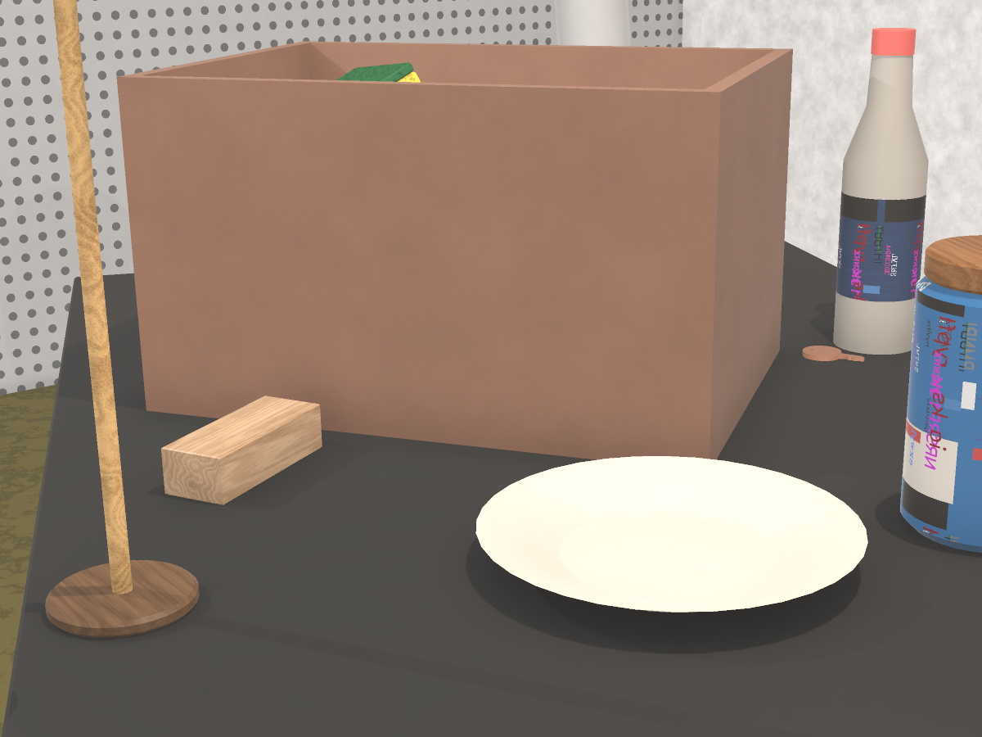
Judging by eye, the block at x=240, y=449 is 835 millimeters from the camera.
The key at x=827, y=354 has a depth from the camera of 1075 millimeters.
Judging by eye, point x=182, y=475 is 834 millimeters from the camera.
In this image, the depth of point x=916, y=370 is roughly 755 millimeters.
